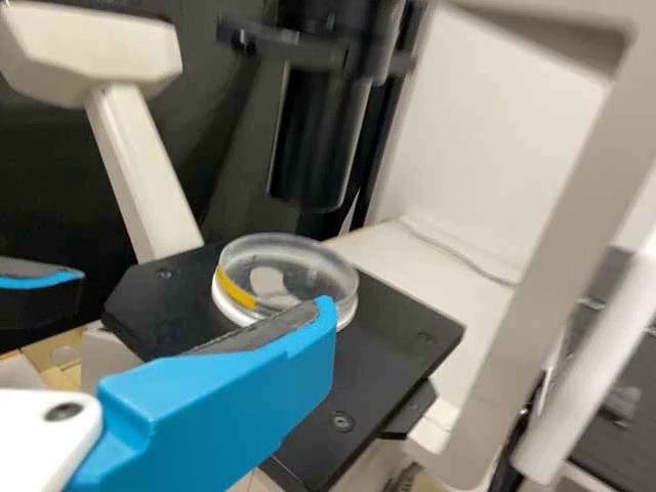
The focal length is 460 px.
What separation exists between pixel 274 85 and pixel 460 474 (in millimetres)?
805

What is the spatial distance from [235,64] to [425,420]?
74.4 cm

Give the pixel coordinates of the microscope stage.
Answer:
(379, 364)

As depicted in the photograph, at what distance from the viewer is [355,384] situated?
0.813 ft

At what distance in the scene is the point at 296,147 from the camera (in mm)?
237

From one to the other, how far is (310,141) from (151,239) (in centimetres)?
16.6

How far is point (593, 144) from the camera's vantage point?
7.09 inches

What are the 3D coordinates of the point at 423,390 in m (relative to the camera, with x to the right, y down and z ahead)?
(0.055, 0.083, 0.267)

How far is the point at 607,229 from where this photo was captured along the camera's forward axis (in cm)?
17.9

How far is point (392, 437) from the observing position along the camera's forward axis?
9.47 inches

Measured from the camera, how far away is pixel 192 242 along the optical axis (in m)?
0.364

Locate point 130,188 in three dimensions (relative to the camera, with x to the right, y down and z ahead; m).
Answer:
(-0.144, -0.042, 0.340)

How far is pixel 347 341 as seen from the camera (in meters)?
0.279

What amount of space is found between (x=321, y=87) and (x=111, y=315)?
168 millimetres

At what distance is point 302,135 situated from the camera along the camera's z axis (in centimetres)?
23.5
